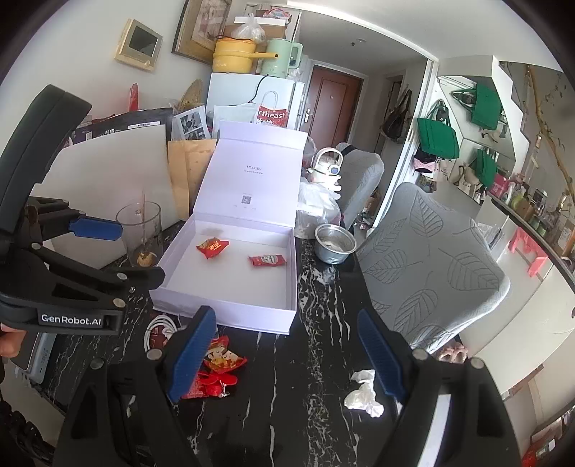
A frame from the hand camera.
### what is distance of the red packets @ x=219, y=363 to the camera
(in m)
The red packets @ x=219, y=363 sits about 0.243 meters away.

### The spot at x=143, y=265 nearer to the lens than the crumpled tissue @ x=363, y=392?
No

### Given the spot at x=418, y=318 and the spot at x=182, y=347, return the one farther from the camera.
The more distant is the spot at x=418, y=318.

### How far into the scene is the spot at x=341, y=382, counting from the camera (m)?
Approximately 0.273 meters.

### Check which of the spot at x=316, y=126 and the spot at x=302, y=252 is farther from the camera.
Looks like the spot at x=316, y=126.

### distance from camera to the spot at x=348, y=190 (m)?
The spot at x=348, y=190 sits about 0.779 meters away.

